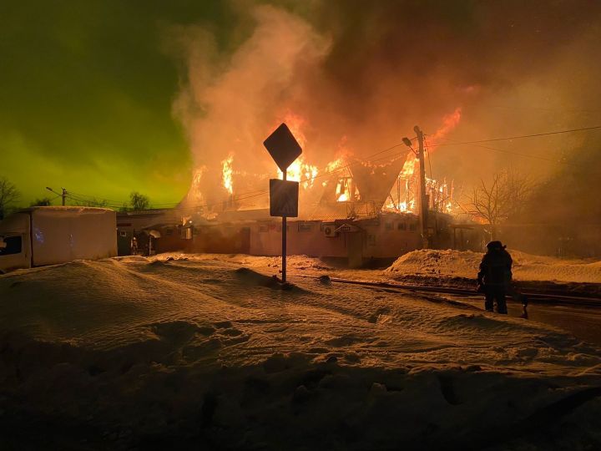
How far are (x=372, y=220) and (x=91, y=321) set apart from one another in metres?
23.4

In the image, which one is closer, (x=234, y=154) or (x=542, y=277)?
(x=542, y=277)

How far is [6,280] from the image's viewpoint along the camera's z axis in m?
5.10

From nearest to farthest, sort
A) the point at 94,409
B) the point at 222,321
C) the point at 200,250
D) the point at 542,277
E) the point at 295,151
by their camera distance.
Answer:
the point at 94,409, the point at 222,321, the point at 295,151, the point at 542,277, the point at 200,250

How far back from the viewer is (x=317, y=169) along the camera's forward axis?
127ft

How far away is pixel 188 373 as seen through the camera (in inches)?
112

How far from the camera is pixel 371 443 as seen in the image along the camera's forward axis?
87.3 inches

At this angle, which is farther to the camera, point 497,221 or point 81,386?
point 497,221

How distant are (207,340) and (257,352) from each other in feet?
1.84

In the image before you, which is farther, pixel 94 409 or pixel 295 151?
pixel 295 151

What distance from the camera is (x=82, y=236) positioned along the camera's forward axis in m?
14.0

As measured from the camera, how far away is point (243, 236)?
3344 cm

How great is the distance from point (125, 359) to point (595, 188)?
5071cm

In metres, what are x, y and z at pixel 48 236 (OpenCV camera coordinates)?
(-9.33, 0.42, 13.00)

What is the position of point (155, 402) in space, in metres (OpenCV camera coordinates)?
(-1.12, 1.37, 2.71)

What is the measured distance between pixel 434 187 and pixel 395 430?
158 feet

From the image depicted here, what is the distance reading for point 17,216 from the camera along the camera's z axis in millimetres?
12297

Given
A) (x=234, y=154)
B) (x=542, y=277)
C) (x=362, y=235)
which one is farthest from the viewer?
(x=234, y=154)

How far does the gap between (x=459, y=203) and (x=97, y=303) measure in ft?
190

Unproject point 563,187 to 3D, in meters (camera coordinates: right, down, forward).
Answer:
(30.62, -4.43, 40.91)

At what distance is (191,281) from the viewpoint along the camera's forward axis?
5.24 m

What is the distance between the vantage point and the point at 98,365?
3100 mm

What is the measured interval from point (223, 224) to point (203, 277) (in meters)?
30.1
